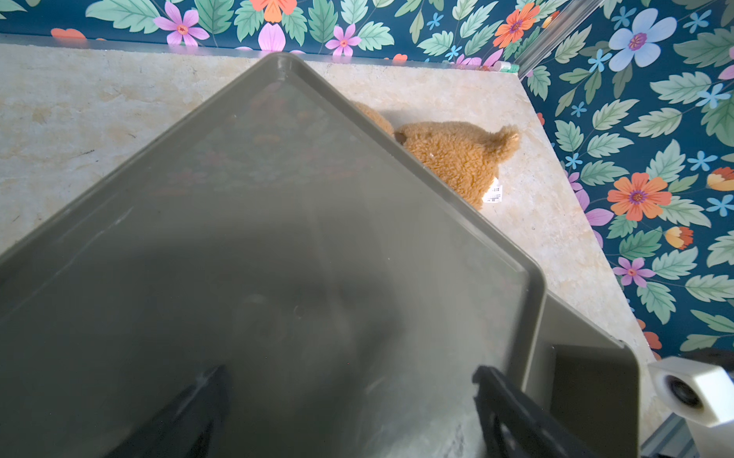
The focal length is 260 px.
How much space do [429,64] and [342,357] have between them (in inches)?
23.14

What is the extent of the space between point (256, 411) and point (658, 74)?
2.477 ft

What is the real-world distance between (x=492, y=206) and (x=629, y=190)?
1.030 feet

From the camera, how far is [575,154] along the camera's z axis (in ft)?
2.02

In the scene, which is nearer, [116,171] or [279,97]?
[116,171]

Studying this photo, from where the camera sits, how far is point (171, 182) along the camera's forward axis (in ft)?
0.38

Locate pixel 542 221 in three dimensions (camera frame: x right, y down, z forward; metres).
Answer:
(0.337, -0.013, 0.516)

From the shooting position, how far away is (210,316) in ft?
0.36

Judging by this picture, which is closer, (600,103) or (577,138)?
(600,103)

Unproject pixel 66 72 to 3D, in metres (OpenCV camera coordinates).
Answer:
(-0.353, -0.173, 0.293)

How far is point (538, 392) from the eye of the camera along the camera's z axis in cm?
28.7

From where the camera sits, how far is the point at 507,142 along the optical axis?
26.3cm

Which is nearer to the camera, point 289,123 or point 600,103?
point 289,123

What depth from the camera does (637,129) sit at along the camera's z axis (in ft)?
1.72

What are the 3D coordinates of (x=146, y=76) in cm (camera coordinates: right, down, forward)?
(-28.4, -18.4, 32.5)

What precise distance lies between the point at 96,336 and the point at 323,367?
3.60 inches

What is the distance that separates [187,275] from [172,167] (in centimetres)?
4.8

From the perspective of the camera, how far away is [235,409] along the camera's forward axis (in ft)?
0.35

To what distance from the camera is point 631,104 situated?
0.52 metres

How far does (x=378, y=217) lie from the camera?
14.8cm

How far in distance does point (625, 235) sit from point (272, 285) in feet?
2.40

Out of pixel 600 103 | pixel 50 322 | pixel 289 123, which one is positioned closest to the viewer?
pixel 50 322

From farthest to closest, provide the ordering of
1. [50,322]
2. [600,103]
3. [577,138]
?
1. [577,138]
2. [600,103]
3. [50,322]
